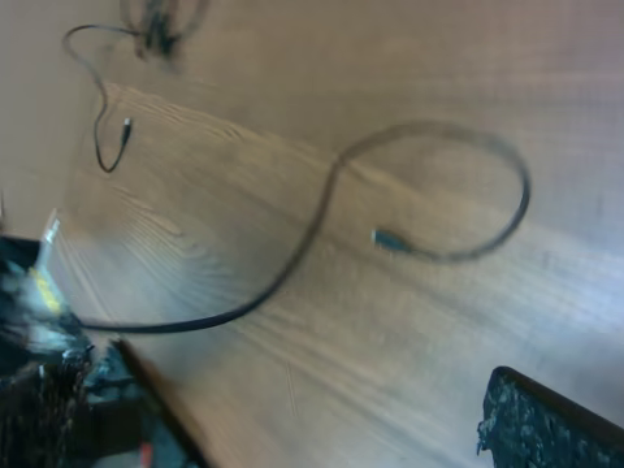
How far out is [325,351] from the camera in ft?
1.30

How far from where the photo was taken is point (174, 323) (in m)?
0.55

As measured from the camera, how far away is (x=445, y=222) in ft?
1.13

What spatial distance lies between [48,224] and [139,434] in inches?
22.83

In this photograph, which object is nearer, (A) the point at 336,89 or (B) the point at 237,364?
(A) the point at 336,89

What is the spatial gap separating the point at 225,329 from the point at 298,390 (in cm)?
12.4

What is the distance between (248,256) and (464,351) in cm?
25.4

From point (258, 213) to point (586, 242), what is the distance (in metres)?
0.31

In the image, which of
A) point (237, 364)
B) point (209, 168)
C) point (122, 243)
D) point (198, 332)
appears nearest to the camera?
point (237, 364)

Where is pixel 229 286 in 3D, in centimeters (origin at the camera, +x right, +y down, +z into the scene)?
(-9.8, 6.2, 49.4)

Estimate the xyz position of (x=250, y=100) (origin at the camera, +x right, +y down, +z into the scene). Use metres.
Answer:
(-0.078, -0.167, 0.524)

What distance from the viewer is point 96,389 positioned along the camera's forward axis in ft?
1.90

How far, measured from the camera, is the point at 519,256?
1.010 ft

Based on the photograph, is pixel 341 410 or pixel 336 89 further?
pixel 336 89

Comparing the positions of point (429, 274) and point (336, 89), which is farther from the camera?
point (336, 89)

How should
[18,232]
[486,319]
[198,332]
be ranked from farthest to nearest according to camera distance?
[18,232] → [198,332] → [486,319]

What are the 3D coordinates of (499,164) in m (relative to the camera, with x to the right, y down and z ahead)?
(0.140, -0.052, 0.326)

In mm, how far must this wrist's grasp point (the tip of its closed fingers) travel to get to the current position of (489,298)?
259

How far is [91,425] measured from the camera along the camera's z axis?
45.3 cm

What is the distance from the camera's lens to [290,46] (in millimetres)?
492

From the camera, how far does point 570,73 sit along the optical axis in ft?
1.00

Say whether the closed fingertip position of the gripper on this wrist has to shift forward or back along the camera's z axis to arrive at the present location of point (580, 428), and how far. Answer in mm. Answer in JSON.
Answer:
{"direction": "back", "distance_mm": 24}

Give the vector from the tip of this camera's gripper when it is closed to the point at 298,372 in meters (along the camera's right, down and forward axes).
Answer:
(-0.007, 0.101, 0.318)

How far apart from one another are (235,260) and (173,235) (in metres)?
0.14

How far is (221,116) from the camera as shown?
55.7cm

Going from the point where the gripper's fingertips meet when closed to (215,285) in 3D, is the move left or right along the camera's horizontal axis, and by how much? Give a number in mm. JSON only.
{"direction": "left", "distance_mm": 112}

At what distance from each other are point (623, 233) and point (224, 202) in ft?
1.30
